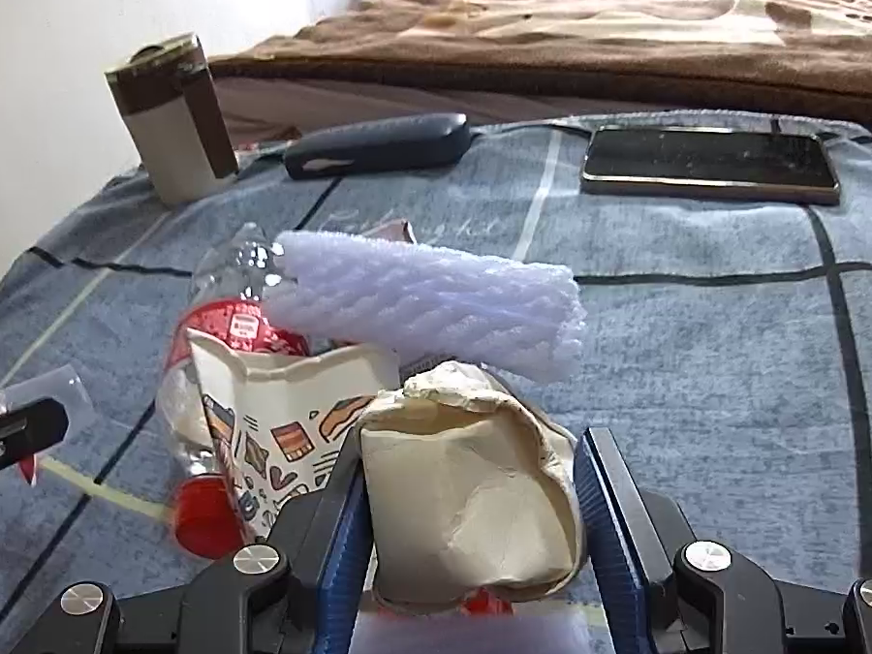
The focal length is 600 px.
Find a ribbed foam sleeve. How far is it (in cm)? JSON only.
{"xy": [414, 299], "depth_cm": 17.0}
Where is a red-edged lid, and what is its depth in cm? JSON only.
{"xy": [208, 527], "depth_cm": 16.6}
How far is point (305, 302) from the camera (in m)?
0.18
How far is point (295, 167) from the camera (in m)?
0.43
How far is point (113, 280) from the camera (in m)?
0.38
